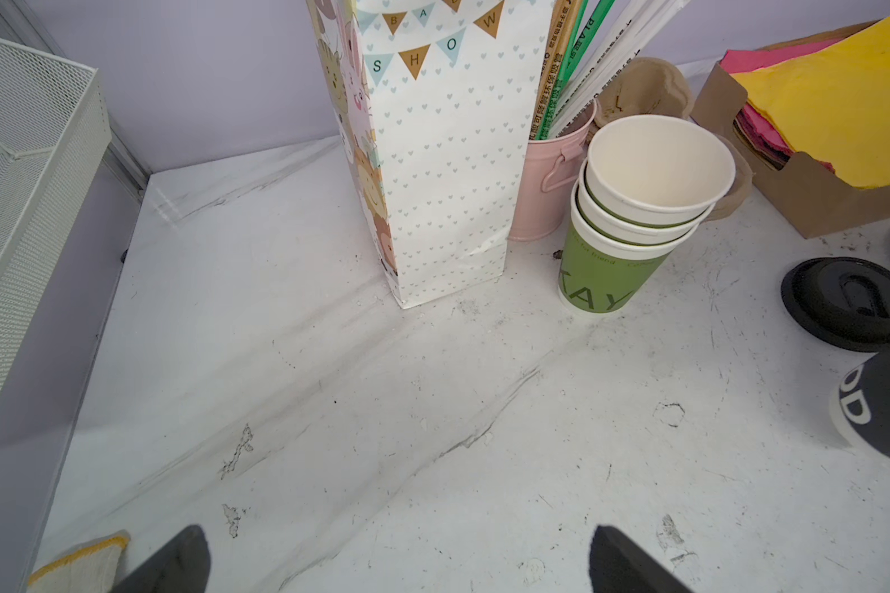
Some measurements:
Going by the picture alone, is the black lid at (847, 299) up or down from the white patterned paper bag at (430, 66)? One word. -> down
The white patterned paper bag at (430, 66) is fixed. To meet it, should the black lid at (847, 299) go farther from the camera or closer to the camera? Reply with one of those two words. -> closer
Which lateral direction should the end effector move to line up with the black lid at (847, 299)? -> right
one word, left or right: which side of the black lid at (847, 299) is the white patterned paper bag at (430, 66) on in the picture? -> left
